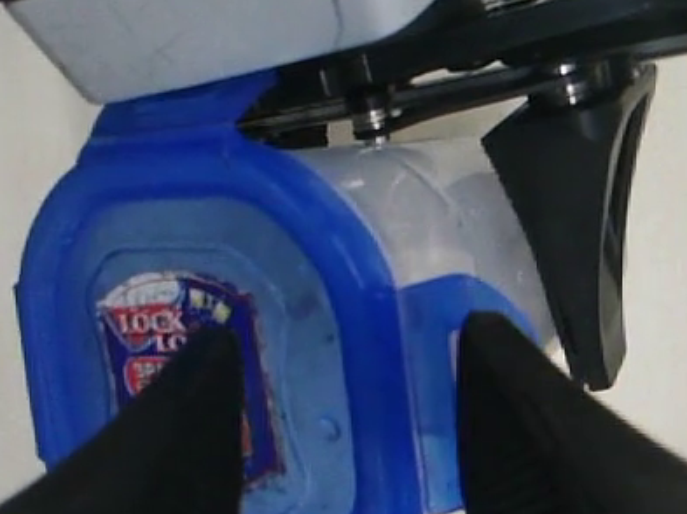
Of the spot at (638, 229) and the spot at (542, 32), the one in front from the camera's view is the spot at (542, 32).
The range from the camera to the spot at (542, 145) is 0.149 metres.
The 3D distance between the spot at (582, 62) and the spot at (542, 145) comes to 0.016 metres.
